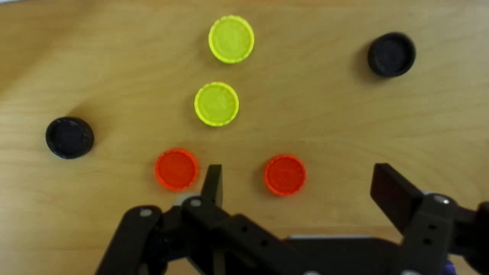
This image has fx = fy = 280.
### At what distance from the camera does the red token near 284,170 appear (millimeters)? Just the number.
214

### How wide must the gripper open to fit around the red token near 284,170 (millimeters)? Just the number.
32

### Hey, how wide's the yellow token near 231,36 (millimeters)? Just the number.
33

